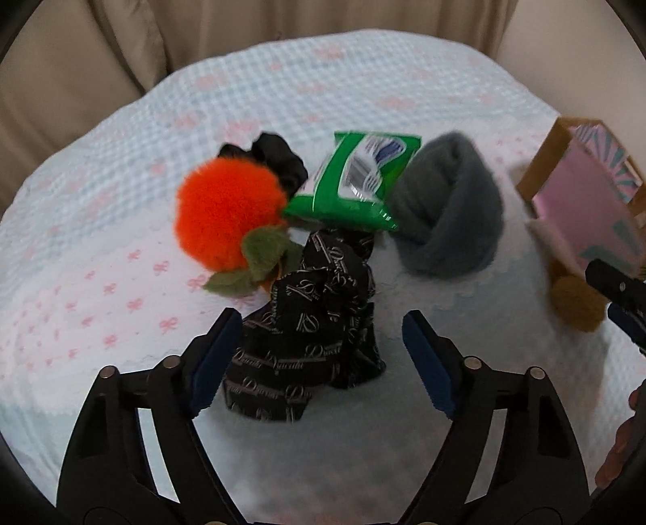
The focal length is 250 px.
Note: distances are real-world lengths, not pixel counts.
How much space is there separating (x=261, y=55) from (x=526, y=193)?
421mm

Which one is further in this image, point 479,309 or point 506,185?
point 506,185

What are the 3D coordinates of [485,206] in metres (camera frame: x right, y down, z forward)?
(0.106, -0.028, 0.136)

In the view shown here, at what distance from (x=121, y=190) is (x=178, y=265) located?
152 mm

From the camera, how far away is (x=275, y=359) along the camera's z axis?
110 millimetres

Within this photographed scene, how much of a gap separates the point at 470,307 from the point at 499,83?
568mm

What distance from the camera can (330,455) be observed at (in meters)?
0.110

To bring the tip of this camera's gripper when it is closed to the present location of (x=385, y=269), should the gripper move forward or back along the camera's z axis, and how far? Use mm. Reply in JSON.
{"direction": "forward", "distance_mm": 40}

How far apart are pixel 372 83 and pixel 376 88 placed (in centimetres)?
1.6

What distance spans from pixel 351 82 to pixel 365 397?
38.0cm

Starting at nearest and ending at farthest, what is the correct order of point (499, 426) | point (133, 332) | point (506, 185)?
point (499, 426)
point (133, 332)
point (506, 185)

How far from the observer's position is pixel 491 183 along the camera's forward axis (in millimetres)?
142

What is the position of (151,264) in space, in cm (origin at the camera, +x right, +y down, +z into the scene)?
(-14.3, 1.3, 17.1)

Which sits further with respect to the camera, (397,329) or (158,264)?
(158,264)

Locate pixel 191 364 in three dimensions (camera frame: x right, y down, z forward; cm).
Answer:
(-4.4, 3.8, 6.8)

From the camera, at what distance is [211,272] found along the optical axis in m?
0.169

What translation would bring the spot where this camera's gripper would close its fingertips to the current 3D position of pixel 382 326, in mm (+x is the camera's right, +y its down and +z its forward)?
(38, 15, 22)

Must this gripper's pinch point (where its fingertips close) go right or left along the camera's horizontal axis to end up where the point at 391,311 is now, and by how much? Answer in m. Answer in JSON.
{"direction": "right", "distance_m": 0.045}

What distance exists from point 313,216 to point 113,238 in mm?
205

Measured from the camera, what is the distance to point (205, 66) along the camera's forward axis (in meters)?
0.285

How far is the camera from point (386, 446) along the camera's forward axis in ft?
0.368

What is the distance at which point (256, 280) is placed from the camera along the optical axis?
0.144 m

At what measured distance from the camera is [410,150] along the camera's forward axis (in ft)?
0.578

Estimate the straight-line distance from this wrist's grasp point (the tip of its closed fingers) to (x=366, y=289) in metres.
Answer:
0.027

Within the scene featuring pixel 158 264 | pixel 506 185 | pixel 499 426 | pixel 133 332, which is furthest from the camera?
pixel 506 185

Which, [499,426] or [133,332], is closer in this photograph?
[499,426]

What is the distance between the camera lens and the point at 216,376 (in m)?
0.077
